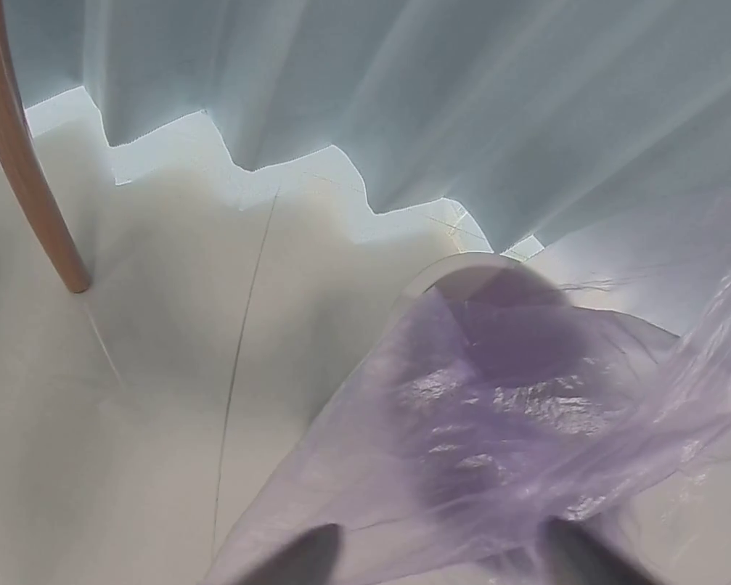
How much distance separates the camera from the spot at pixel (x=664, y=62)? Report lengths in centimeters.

It's about 31.4 cm away.

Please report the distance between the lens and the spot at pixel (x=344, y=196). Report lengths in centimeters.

The depth is 56.6 cm.

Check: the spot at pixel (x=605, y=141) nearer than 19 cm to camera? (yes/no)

No.

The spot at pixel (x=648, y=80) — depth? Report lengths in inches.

About 13.2 in.

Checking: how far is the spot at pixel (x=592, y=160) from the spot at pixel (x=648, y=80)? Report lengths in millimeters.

Close to 124 mm.

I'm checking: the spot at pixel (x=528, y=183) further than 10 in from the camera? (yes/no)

Yes.

